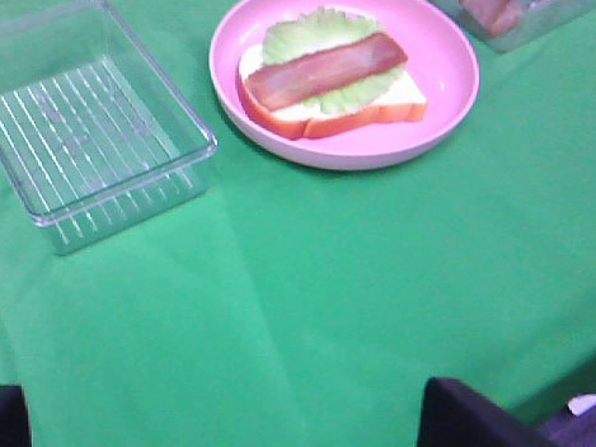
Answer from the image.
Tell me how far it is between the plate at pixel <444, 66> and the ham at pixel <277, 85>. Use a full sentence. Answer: Taking depth into account, the plate at pixel <444, 66> and the ham at pixel <277, 85> are 0.15 meters apart.
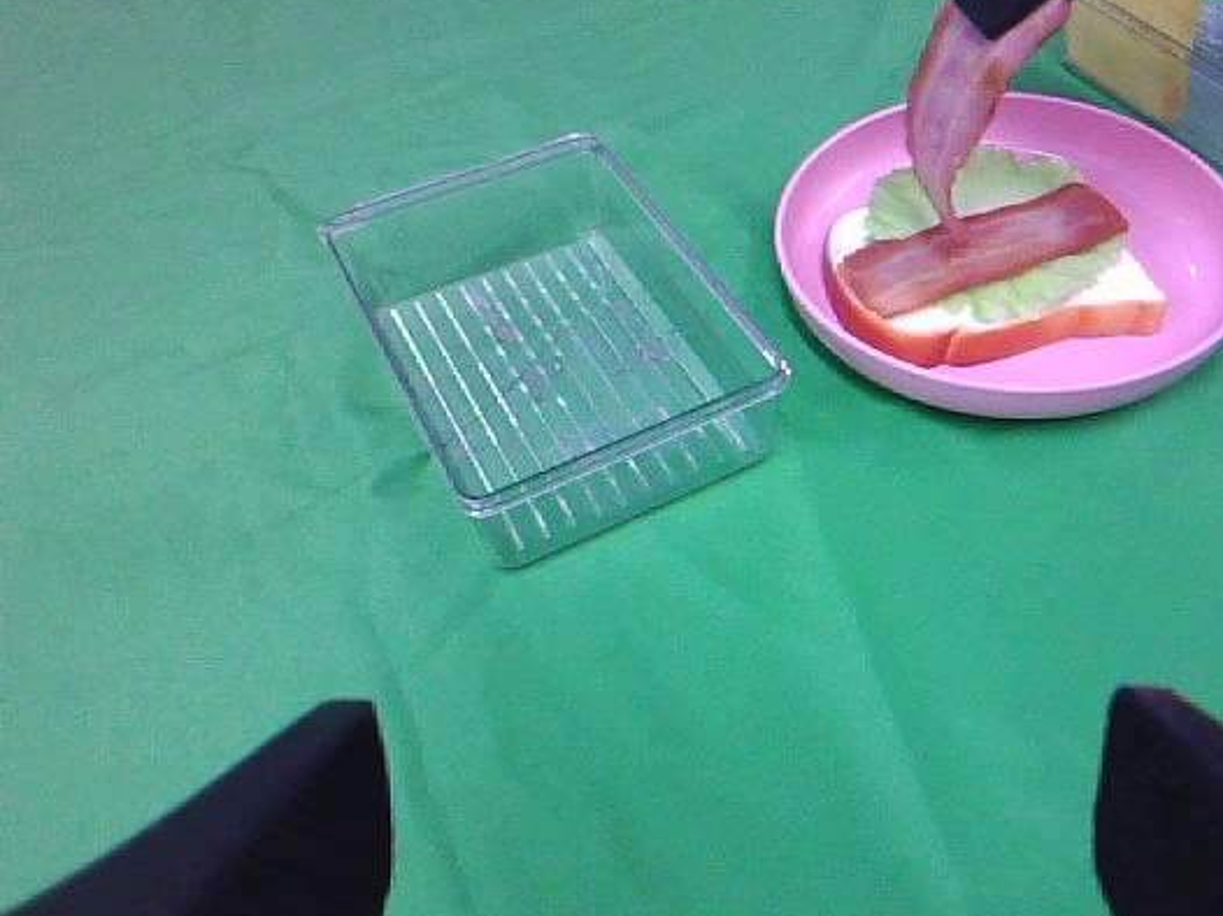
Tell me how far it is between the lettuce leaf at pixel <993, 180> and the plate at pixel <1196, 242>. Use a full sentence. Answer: Taking depth into account, the lettuce leaf at pixel <993, 180> and the plate at pixel <1196, 242> are 0.10 meters apart.
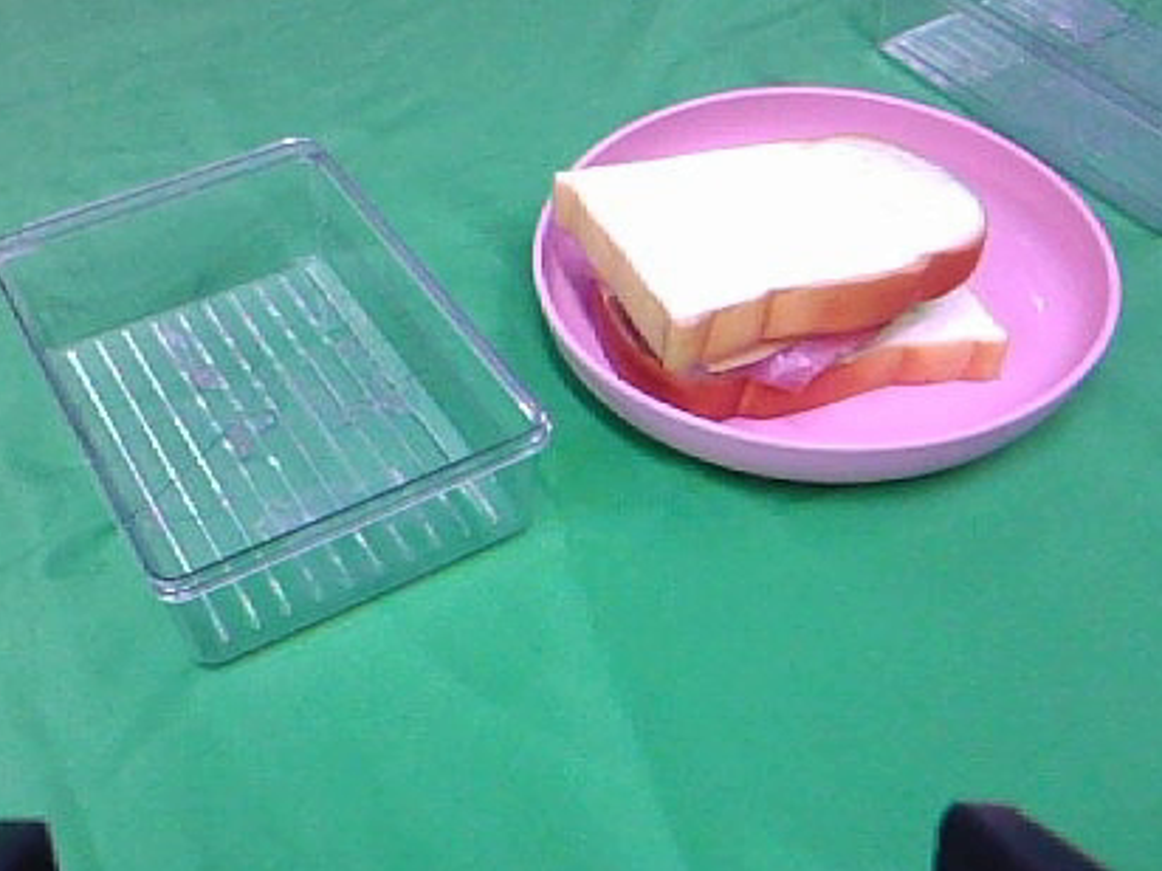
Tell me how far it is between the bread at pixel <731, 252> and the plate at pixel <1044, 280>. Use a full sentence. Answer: Taking depth into account, the bread at pixel <731, 252> and the plate at pixel <1044, 280> are 0.13 meters apart.
